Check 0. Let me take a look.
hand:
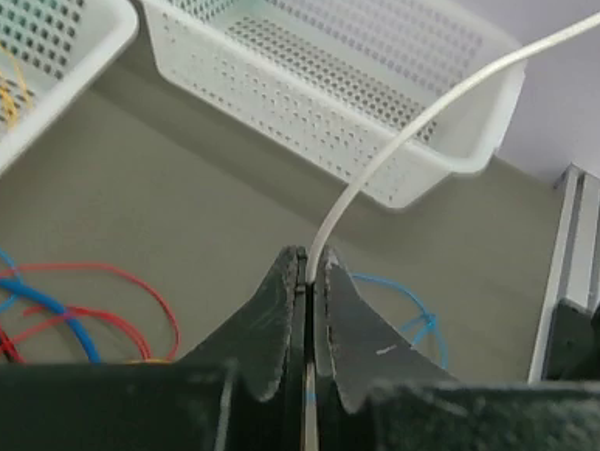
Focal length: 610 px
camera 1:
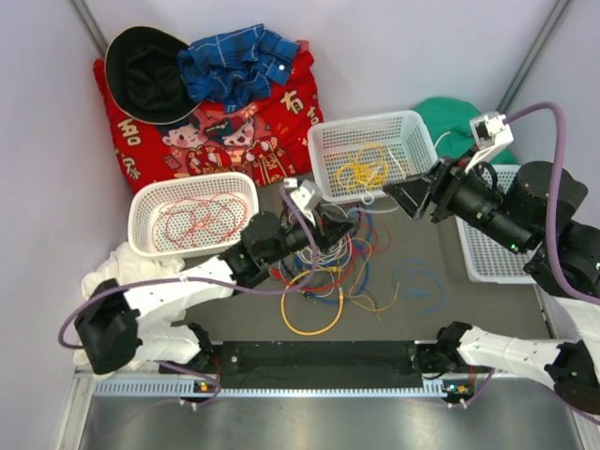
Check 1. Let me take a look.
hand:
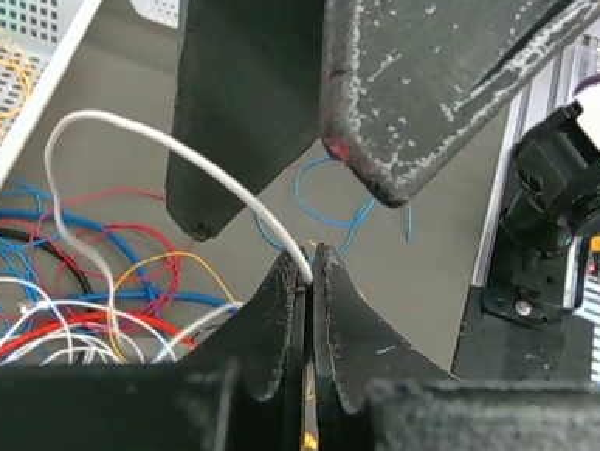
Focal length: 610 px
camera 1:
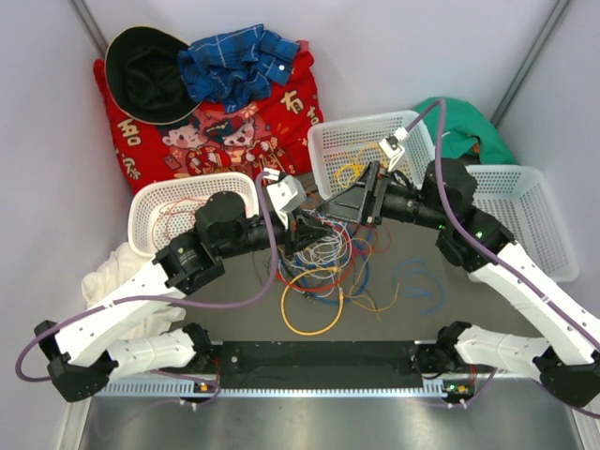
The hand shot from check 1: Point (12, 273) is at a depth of 0.502 metres.
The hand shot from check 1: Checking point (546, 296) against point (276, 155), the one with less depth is point (276, 155).
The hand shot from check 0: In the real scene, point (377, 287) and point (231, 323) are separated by 0.415 metres, point to point.
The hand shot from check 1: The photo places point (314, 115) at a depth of 0.150 metres.
